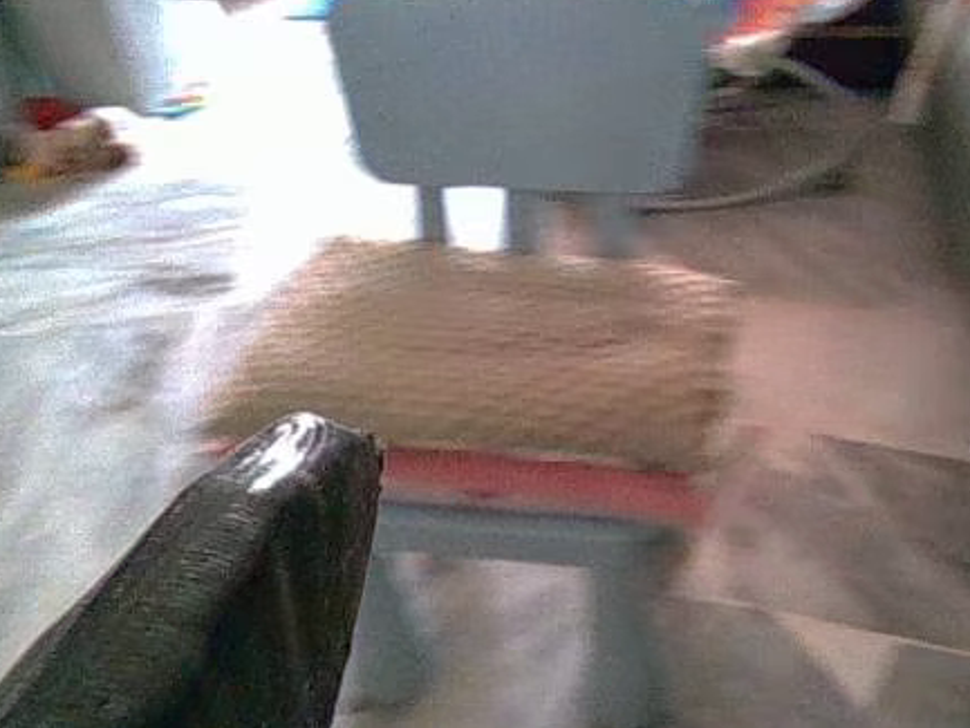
The longest measurement of the pale fabric @ (420, 343) is around 17 inches.
The camera is separated from the pale fabric @ (420, 343) by 32 inches.
